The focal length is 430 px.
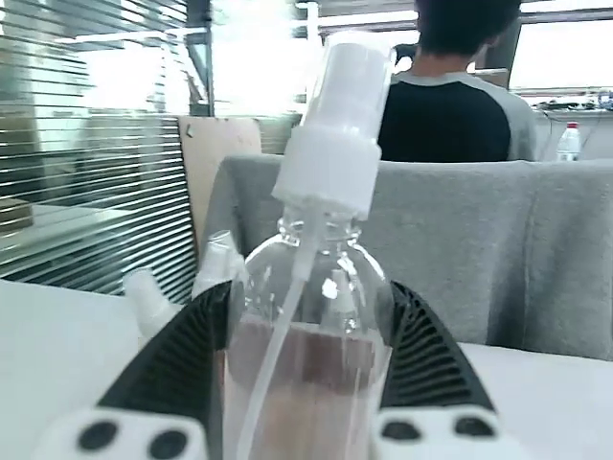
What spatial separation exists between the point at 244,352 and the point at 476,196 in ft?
1.24

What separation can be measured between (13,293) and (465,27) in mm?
847

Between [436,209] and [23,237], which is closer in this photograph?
[436,209]

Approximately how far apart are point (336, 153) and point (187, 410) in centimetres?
6.2

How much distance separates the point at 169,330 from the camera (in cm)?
10.0

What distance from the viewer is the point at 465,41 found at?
0.71 m

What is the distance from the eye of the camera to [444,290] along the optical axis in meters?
0.46

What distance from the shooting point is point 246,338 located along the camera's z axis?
0.11 metres

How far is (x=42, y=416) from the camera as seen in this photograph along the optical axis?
39.0 cm

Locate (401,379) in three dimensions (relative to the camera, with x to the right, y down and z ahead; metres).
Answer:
(0.018, 0.032, 0.093)

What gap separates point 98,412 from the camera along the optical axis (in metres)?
0.07

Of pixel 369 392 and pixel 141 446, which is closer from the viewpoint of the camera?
pixel 141 446

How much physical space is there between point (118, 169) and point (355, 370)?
116.9cm

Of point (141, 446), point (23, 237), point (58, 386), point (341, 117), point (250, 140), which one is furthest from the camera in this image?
point (250, 140)

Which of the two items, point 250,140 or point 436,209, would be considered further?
point 250,140

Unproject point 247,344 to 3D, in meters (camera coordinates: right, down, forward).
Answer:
(-0.018, 0.029, 0.111)

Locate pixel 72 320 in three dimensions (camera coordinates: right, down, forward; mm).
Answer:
(-332, 123, 592)

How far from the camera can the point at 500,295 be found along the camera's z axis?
445mm

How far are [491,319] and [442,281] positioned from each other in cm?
6.4

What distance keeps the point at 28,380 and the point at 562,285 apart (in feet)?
1.84

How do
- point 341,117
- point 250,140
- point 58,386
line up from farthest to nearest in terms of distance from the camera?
point 250,140
point 58,386
point 341,117

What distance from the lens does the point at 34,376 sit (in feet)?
1.50

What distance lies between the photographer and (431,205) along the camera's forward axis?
0.45 meters
